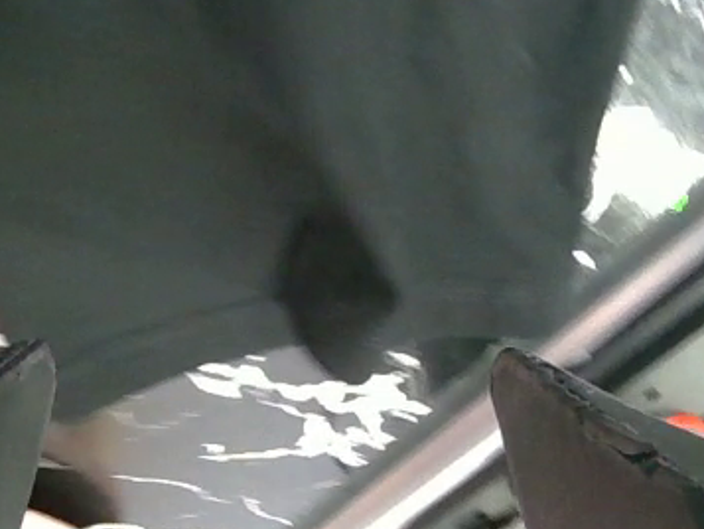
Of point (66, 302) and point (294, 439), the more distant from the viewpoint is point (294, 439).
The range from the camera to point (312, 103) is 20.8 cm.
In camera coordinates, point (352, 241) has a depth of 24.5 cm.
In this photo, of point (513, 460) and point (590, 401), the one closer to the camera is point (590, 401).
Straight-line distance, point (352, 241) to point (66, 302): 9.4 cm.
